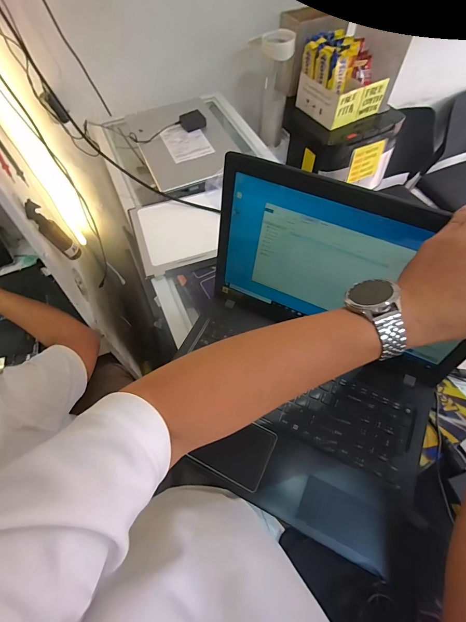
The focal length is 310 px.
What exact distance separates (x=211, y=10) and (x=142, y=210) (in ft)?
2.41

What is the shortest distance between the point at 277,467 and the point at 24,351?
72.4cm

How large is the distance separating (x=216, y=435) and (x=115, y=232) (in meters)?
1.05

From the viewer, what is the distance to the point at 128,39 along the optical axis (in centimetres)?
92.7

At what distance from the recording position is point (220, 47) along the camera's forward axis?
98.5 centimetres

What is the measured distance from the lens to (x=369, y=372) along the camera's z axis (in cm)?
47.6

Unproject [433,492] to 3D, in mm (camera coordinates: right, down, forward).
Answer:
(262, 237, 403)

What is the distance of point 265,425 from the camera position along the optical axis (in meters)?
0.45

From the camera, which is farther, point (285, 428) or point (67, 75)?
point (67, 75)

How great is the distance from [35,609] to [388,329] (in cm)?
29.0

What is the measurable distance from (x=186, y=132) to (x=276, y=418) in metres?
0.75

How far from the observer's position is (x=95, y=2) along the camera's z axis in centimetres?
83.9

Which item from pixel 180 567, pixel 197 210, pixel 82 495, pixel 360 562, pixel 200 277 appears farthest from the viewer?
pixel 197 210

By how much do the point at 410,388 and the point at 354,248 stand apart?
0.796 ft

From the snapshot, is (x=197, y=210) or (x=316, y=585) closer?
(x=316, y=585)

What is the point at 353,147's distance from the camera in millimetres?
948

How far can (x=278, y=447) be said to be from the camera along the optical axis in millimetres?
432

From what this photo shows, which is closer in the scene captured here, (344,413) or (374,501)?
(374,501)

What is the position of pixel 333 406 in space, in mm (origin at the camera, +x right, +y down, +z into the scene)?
(149, 142, 457)

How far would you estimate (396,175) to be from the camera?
65.63 inches

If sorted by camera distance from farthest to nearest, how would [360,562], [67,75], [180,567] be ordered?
1. [67,75]
2. [360,562]
3. [180,567]

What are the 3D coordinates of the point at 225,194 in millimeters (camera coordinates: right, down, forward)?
(-10, -160, 424)

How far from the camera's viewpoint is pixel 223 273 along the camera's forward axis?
51.3 cm
